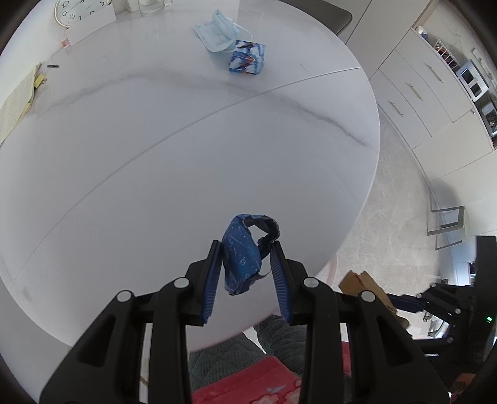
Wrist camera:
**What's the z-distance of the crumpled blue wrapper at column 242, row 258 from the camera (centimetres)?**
That's 9.8 centimetres.

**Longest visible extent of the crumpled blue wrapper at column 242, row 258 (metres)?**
It comes to about 0.054 metres.

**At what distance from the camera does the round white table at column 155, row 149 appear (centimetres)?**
21.4 centimetres, roughly.

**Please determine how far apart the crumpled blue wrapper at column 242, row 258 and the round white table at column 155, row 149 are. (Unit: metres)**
That's roughly 0.187 metres.

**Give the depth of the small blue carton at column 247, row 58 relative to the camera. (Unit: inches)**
Its depth is about 8.6 inches.

